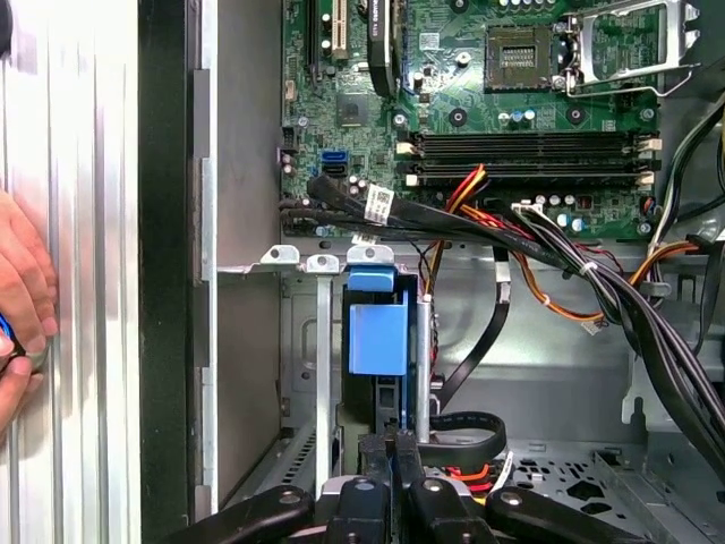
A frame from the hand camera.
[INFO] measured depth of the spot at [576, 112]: 28.7 centimeters
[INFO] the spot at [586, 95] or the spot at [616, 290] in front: The spot at [616, 290]
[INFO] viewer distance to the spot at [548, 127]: 29.0 centimeters
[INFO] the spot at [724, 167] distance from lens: 26.1 centimeters
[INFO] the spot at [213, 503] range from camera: 16.7 centimeters
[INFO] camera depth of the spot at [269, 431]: 29.3 centimeters
